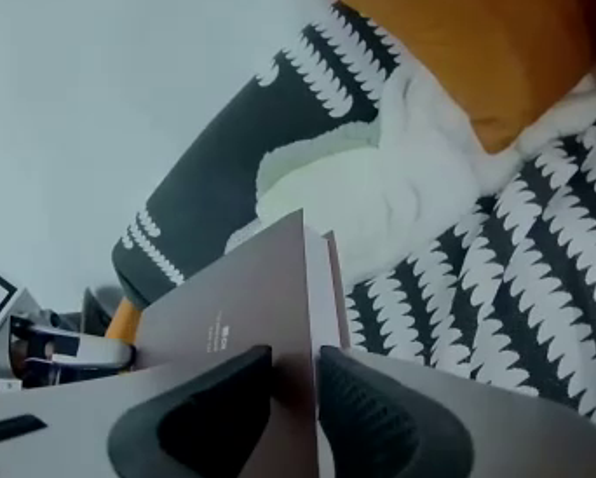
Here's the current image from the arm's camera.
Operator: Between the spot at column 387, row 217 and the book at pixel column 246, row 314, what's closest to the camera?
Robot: The book at pixel column 246, row 314.
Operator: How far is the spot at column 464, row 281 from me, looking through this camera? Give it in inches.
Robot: Around 9.2in.
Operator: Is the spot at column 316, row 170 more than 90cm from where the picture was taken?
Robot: No.
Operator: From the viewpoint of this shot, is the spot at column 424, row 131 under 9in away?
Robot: No.
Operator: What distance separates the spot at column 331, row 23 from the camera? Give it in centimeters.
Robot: Around 35.1cm.
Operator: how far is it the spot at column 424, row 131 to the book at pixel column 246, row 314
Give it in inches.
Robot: Around 13.0in.
